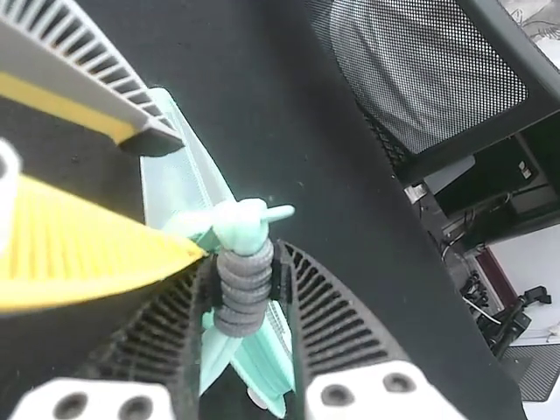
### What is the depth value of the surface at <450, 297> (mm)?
Approximately 461 millimeters.

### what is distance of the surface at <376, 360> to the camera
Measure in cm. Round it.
Approximately 8 centimeters.

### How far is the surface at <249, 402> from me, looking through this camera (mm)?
Approximately 303 millimeters.

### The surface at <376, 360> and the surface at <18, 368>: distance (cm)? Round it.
Approximately 25 centimeters.

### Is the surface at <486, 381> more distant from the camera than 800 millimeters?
No.

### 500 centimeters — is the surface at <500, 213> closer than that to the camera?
Yes.

